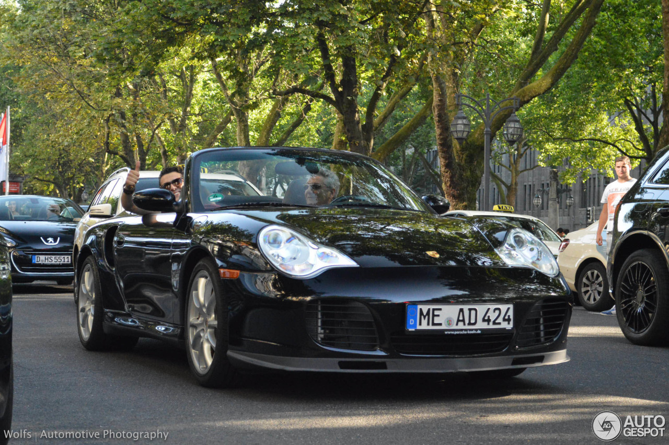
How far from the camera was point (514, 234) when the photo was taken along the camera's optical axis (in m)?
5.61

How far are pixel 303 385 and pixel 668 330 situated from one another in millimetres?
3613

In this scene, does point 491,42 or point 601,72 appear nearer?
point 491,42

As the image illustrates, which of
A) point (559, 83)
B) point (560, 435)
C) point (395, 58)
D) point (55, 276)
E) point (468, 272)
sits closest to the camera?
point (560, 435)

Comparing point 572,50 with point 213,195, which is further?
point 572,50

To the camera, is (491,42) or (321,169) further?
(491,42)

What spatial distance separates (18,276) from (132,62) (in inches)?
284

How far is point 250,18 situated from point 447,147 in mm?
6423

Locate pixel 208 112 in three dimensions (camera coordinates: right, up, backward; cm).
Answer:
(-554, 484, -4341)

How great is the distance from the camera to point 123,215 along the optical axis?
727 cm

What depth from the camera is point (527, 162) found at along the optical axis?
3046 inches

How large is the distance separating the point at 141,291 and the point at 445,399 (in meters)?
2.28

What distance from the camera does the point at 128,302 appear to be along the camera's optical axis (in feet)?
22.0

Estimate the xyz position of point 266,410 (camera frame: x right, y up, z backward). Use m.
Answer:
(-0.33, -0.92, -4.80)

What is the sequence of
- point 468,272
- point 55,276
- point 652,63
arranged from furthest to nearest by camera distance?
1. point 652,63
2. point 55,276
3. point 468,272

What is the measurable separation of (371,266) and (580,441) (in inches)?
52.7

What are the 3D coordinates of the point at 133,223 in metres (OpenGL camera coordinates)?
(-1.39, 0.00, -6.81)

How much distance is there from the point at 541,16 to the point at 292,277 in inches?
890

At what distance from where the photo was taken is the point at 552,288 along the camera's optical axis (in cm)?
529

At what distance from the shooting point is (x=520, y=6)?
89.5 feet

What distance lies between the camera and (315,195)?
606cm

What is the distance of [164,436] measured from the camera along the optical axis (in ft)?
13.9

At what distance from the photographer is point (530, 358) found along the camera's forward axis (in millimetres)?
5176
